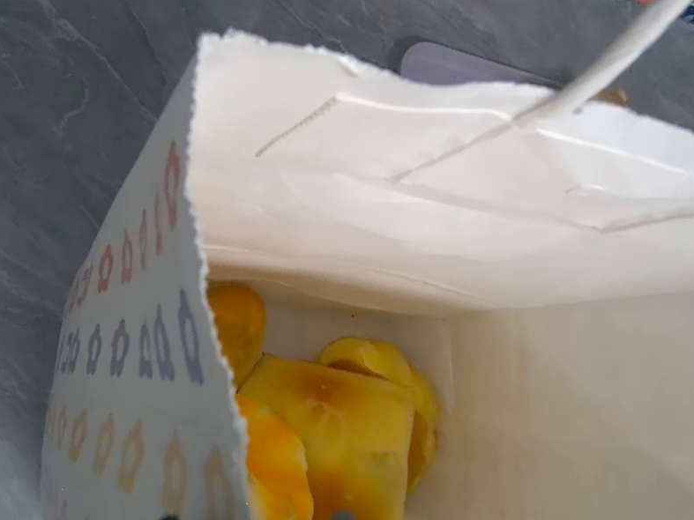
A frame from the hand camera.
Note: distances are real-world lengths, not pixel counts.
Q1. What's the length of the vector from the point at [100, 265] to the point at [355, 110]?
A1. 9.4 centimeters

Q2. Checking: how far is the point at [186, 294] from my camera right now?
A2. 9.9 centimeters

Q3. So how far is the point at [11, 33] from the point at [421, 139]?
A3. 31.5 centimeters

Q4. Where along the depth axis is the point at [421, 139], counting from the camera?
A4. 13.5 centimeters

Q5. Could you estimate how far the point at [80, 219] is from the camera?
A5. 33.1 centimeters

